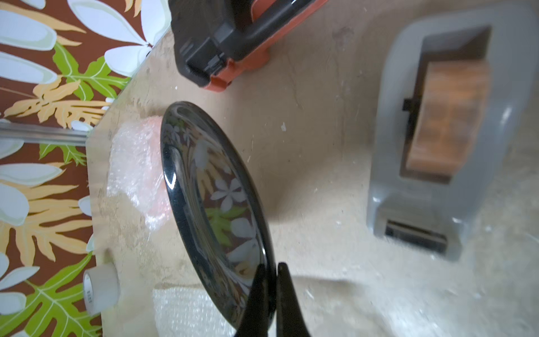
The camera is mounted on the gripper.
If I'm looking into the lens and want the grey tape dispenser moved next to the tape roll, do I move it to my right or left?
=> Right.
Relative to the grey tape dispenser, is steering to the right a move away from or toward it?
=> Toward.
Moving straight at a fixed speed, which of the grey tape dispenser or the tape roll would take the camera fewer seconds to touch?
=> The grey tape dispenser.
If the robot grabbed at the view's centre and missed the tape roll, which way should the next attempt move, right or left?
=> Left.
Suppose a cable pulls the tape roll and the grey tape dispenser toward the lens at the same speed. Does the tape roll arrive first?
=> No.
